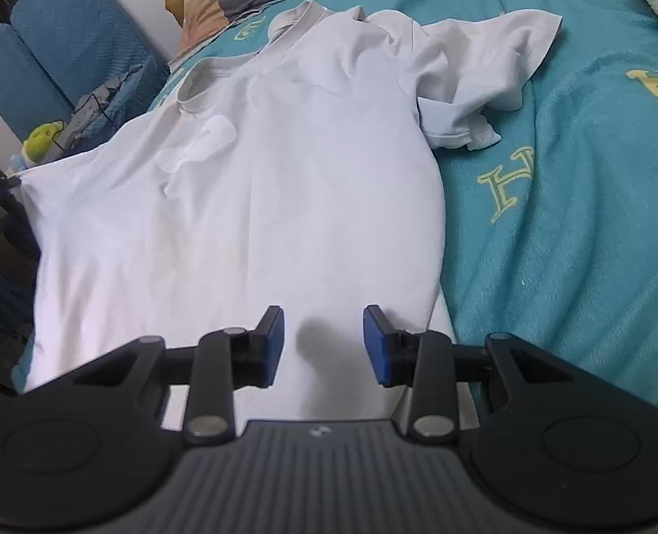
Of the surface at (258,172) and the teal bed sheet near (576,193), which lies nearer to the camera? Pretty sure it's the teal bed sheet near (576,193).
What is the distance between the camera and the surface at (386,160)? 215 mm, roughly.
Could you check which is nearer to the camera, the surface at (299,274) or the surface at (492,309)? The surface at (492,309).
What depth does the camera see the surface at (324,170) at? Roughly 236 mm.
